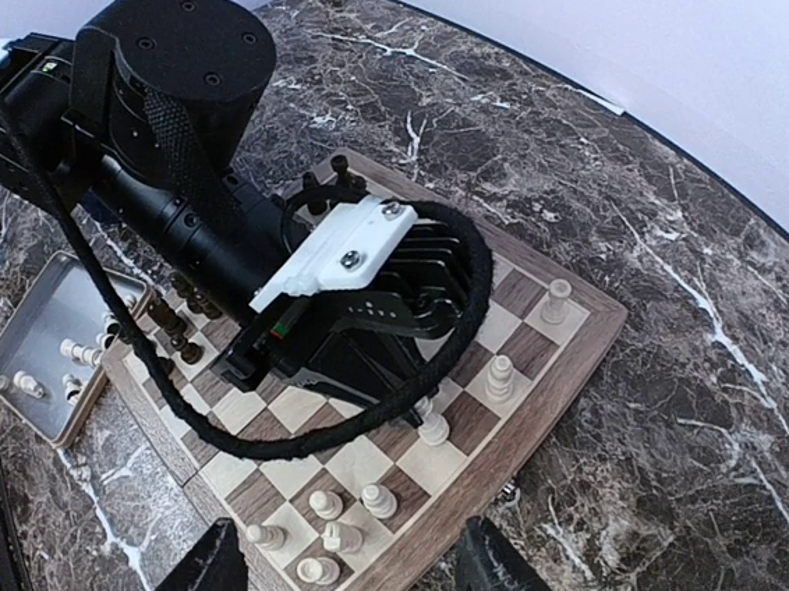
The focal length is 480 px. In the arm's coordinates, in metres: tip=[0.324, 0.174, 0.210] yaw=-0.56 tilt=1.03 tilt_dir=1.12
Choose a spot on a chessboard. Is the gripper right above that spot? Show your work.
Chessboard: at (441, 485)
Going straight down, the gripper lands at: (406, 559)
Error right in the image: about 0.022 m
Error up in the image: about 0.042 m
Image right, in the arm's axes = (cos(yaw), sin(yaw)) = (cos(-0.56), sin(-0.56)) = (0.847, -0.531)
Image up, in the arm's axes = (-sin(yaw), cos(yaw)) = (0.531, 0.847)
Move = error right * image right + error up * image up = 0.022 * (0.847, -0.531) + 0.042 * (0.531, 0.847) = (0.041, 0.024) m
New position = tip + move = (0.324, 0.174) + (0.041, 0.024) = (0.365, 0.198) m
Length of the move = sqrt(0.041^2 + 0.024^2) = 0.048 m
Lined up (within 0.02 m)? 0.048 >= 0.02, so no
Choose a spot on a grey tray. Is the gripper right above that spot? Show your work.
Grey tray: at (63, 305)
Going straight down, the gripper lands at: (406, 559)
Error right in the image: about -0.335 m
Error up in the image: about 0.221 m
Image right, in the arm's axes = (cos(yaw), sin(yaw)) = (cos(-0.56), sin(-0.56)) = (0.847, -0.531)
Image up, in the arm's axes = (-sin(yaw), cos(yaw)) = (0.531, 0.847)
Move = error right * image right + error up * image up = -0.335 * (0.847, -0.531) + 0.221 * (0.531, 0.847) = (-0.166, 0.365) m
New position = tip + move = (0.324, 0.174) + (-0.166, 0.365) = (0.158, 0.539) m
Length of the move = sqrt((-0.166)^2 + 0.365^2) = 0.401 m
Lined up (within 0.02 m)? 0.401 >= 0.02, so no
